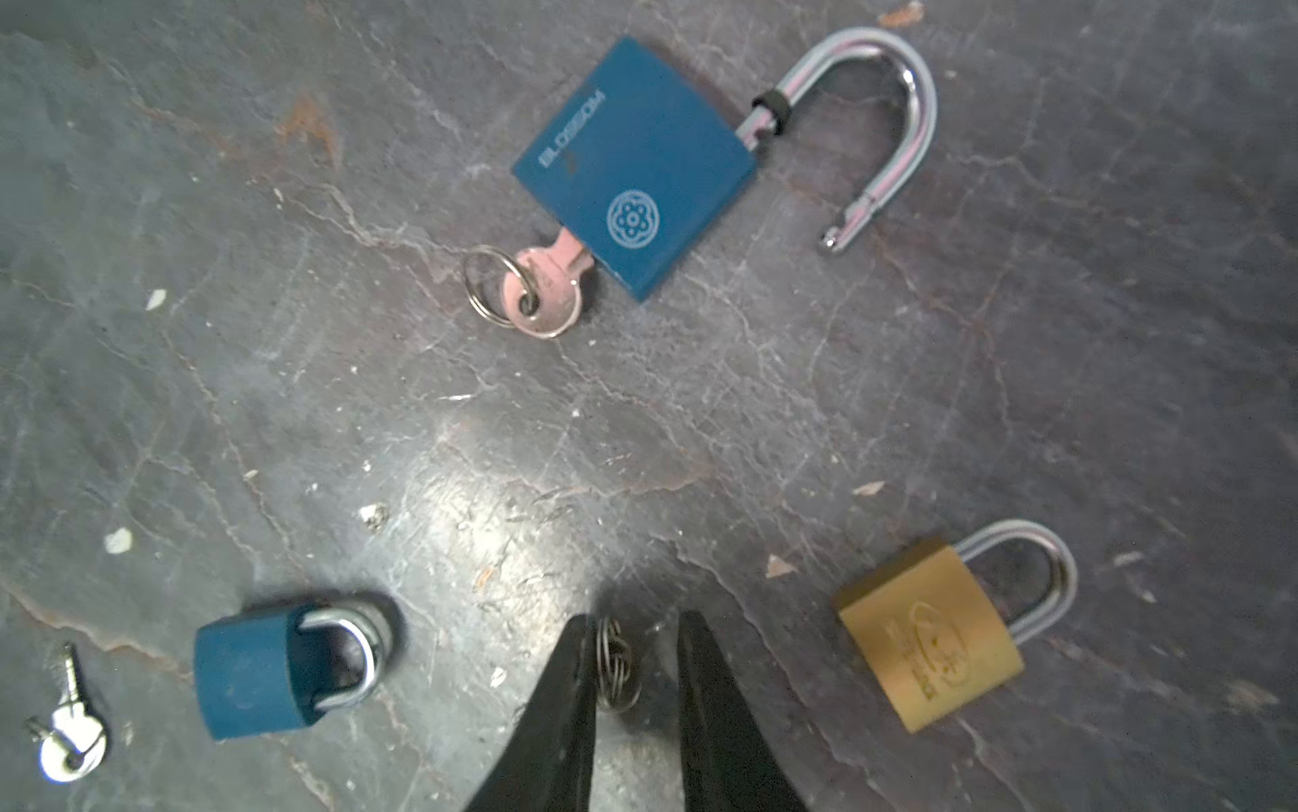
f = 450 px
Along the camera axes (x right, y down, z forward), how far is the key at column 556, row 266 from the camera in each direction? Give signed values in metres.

(-0.017, -0.024, 0.096)

